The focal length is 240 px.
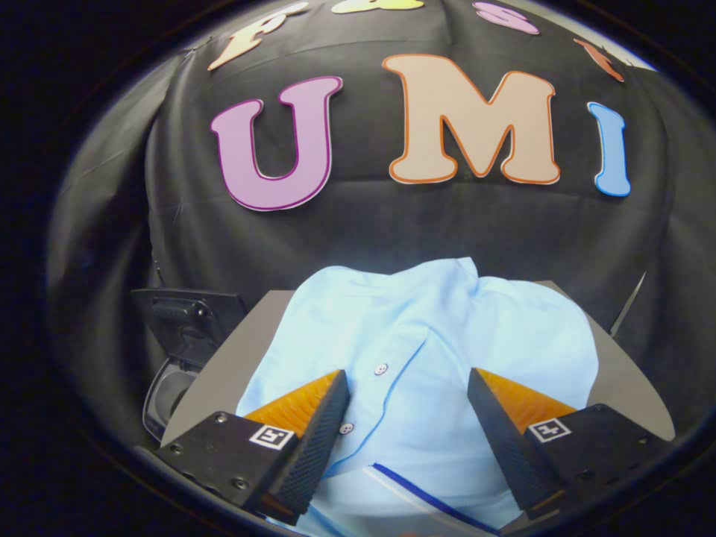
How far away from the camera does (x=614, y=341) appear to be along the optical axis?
109 millimetres

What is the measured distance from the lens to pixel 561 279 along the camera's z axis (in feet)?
1.367

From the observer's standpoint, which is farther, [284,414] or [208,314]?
[208,314]

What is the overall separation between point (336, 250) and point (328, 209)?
96 millimetres

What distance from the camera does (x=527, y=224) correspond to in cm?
37.9

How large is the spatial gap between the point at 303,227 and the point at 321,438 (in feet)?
1.435

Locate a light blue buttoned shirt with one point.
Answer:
(418, 350)

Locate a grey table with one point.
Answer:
(621, 381)

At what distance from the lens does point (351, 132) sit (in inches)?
13.84

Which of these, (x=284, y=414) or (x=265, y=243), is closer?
(x=284, y=414)

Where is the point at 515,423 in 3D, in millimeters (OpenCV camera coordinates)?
(59, 73, 64)

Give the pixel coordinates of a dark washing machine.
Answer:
(170,388)

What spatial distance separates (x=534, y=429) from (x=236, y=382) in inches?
7.60

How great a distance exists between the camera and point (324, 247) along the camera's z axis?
0.488m

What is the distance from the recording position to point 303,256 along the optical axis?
1.664 feet

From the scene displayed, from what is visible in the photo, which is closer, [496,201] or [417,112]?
[417,112]

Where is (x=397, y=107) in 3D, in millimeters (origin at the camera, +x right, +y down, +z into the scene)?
(44, -301, 312)

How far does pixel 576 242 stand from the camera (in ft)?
1.213

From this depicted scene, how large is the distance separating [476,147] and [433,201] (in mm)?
136

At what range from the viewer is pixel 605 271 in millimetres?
375
